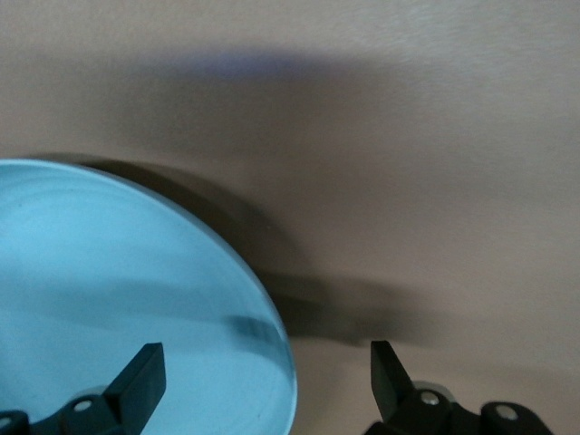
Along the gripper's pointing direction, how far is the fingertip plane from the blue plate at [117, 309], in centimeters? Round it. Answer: 1cm
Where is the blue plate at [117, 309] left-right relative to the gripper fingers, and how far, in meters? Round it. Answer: 0.07m left
